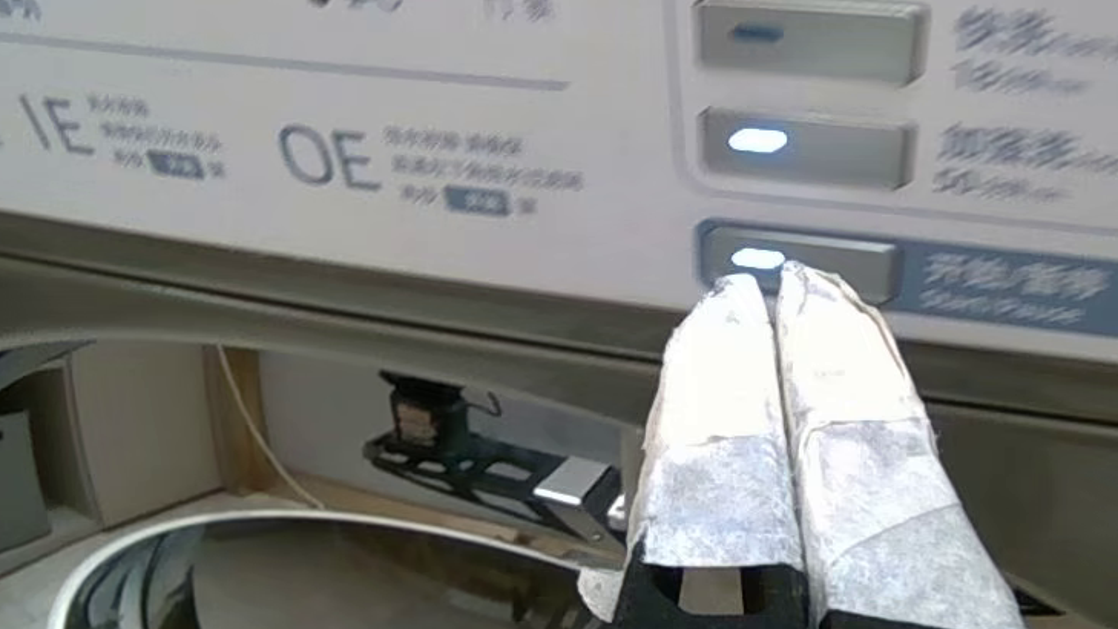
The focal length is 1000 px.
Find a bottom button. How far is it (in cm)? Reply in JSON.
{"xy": [736, 249], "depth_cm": 14.2}
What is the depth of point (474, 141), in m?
0.14
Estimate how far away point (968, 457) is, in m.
0.15
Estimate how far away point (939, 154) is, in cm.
12.9
